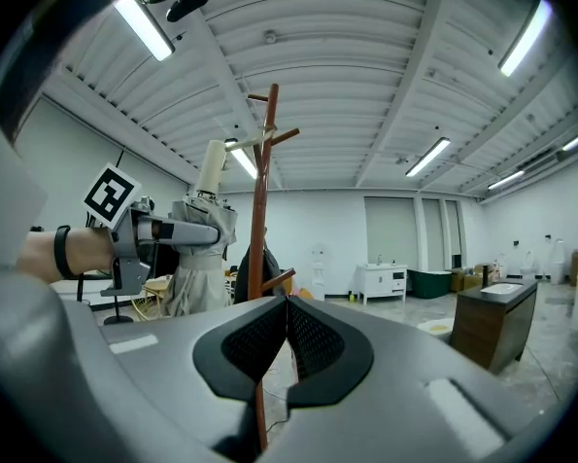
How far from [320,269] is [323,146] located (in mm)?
2387

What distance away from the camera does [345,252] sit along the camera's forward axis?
3220 mm

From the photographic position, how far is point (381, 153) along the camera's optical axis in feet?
6.390

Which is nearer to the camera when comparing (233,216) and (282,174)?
(233,216)

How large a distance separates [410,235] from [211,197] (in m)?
4.262

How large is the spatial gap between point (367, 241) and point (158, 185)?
4.697 m

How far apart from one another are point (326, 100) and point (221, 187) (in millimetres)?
3605

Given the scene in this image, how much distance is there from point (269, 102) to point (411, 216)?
4.226 metres

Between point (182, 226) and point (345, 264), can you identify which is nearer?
point (182, 226)

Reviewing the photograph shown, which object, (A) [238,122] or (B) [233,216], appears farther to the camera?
(A) [238,122]

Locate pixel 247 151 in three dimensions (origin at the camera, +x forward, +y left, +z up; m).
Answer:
(2.403, 0.761, 1.448)

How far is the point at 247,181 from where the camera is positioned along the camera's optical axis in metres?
3.751

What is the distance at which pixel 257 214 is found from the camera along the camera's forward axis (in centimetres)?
34.7

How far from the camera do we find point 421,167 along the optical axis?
6.202ft

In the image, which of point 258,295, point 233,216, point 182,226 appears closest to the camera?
point 182,226

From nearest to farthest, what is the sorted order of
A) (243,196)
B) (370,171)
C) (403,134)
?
(403,134) < (370,171) < (243,196)

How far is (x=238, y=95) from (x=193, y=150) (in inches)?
65.57

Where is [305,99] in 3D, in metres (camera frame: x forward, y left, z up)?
(1.386, -0.197, 1.575)

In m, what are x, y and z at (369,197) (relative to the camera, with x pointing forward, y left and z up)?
(3.368, -2.029, 0.831)

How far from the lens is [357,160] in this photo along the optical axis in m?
2.521

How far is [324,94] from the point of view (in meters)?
1.295

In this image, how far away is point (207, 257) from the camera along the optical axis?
7.48 inches

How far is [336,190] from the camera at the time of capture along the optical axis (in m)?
3.490
